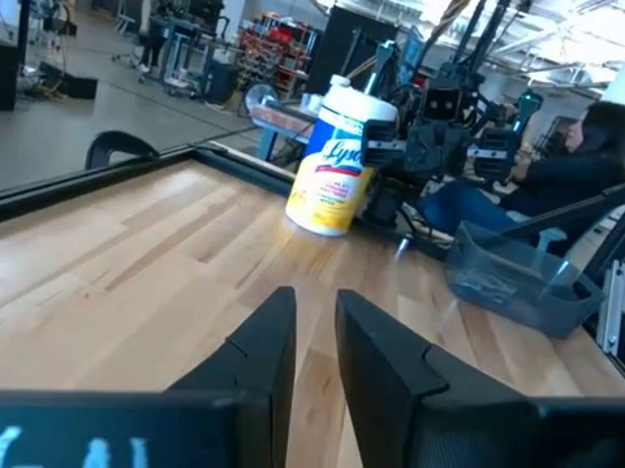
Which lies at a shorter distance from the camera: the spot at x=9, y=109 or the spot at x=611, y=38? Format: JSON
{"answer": "spot at x=9, y=109"}
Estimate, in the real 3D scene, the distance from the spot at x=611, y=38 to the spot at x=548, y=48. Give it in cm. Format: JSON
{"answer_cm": 46.7}
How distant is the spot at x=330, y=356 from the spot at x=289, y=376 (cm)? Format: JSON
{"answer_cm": 32.8}
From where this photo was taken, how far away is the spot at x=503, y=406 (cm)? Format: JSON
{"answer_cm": 4.4}
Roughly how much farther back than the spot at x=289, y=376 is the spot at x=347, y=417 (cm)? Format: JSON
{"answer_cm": 25.4}
